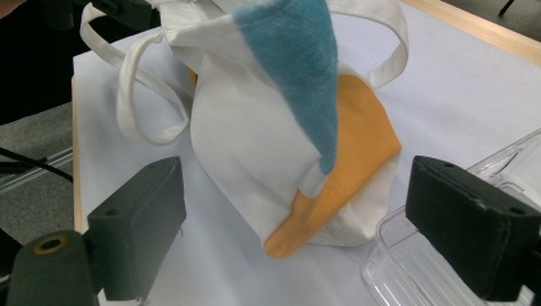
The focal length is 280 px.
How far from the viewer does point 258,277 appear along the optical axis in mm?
213

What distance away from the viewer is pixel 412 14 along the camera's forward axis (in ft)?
1.331

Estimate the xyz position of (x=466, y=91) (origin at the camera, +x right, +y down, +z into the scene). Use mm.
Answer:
(214, -67, 300)

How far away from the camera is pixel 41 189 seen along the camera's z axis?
45.32 inches

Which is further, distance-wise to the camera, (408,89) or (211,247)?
(408,89)

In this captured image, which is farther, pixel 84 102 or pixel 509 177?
pixel 84 102

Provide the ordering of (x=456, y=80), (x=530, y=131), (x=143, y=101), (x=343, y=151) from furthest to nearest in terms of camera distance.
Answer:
(x=143, y=101)
(x=456, y=80)
(x=530, y=131)
(x=343, y=151)

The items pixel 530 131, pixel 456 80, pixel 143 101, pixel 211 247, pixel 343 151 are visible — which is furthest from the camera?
pixel 143 101

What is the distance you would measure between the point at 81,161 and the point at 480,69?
47.0 cm

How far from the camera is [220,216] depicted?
24.9 centimetres

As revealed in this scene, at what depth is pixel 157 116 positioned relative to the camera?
1.114 ft

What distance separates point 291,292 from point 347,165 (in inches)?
4.02

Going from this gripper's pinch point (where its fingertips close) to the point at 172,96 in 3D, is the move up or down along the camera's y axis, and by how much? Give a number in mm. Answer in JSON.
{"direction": "up", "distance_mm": 76}

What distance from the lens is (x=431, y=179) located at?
3.27 inches

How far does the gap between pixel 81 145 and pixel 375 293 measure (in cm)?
34.5

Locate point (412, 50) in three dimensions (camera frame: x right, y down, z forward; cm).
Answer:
(18.4, -13.2, 35.5)

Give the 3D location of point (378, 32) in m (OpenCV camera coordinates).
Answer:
(0.152, -0.169, 0.388)

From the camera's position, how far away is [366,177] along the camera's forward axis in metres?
0.198

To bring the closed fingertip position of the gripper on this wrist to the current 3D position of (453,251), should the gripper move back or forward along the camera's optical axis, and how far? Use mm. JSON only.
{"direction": "back", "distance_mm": 36}

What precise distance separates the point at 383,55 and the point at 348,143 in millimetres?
218

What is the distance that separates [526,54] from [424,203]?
1.317 ft

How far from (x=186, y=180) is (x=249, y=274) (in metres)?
0.114

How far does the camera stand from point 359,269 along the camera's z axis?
0.206 metres

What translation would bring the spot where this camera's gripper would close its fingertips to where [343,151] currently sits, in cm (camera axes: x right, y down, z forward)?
(4.3, -0.8, 8.3)

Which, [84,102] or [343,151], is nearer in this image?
[343,151]

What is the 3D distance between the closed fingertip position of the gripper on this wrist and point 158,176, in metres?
0.052

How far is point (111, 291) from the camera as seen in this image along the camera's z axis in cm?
6.6
